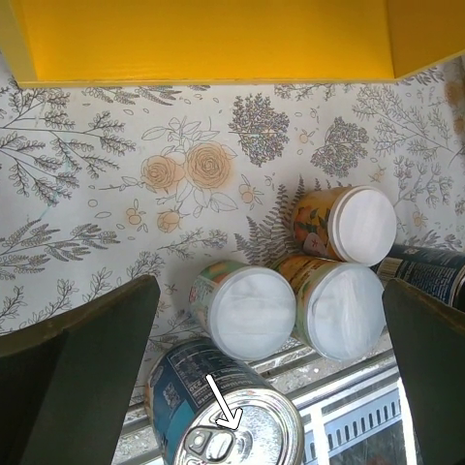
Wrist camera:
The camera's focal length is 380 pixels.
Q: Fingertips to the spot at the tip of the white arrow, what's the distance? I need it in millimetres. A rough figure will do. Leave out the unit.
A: 122
